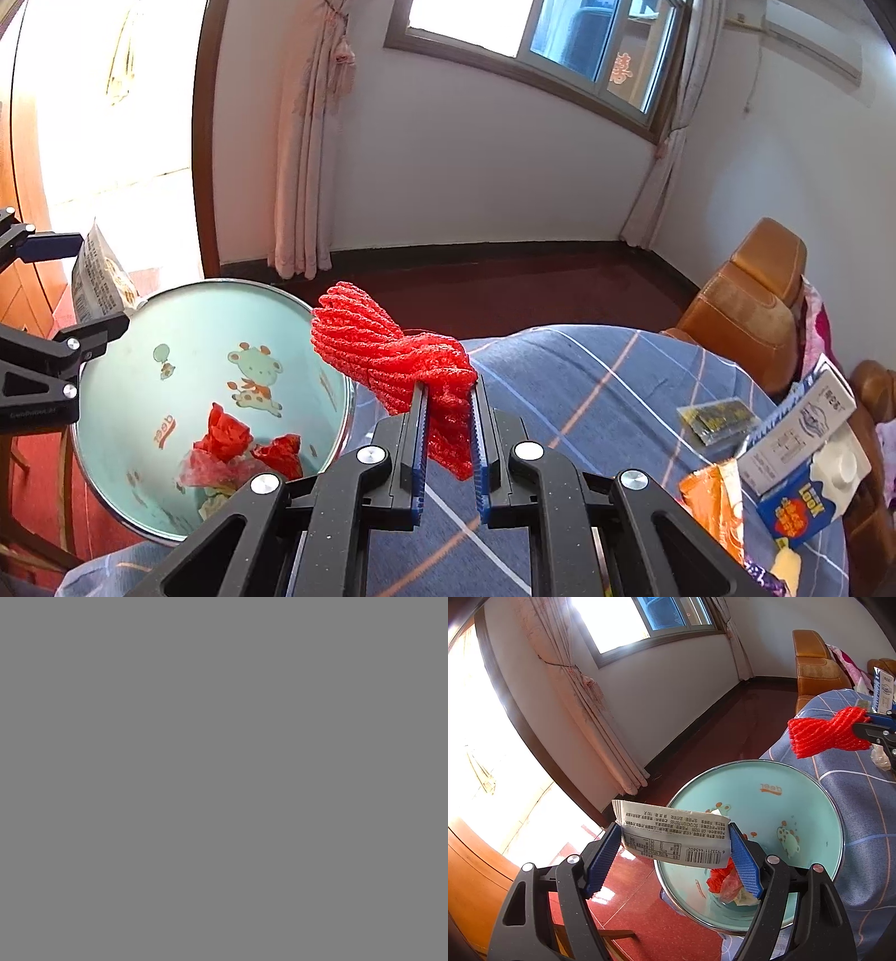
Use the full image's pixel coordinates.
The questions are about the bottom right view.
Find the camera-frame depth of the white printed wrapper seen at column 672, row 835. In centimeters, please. Approx. 10.2 centimeters.
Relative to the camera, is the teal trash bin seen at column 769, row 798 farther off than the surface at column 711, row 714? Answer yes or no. No.
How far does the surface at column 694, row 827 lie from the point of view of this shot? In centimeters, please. Approx. 10.3 centimeters.
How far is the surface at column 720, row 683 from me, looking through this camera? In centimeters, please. Approx. 169.5 centimeters.
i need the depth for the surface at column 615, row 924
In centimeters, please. Approx. 59.4 centimeters.
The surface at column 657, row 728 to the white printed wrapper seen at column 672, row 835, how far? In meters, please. Approx. 1.215 meters.
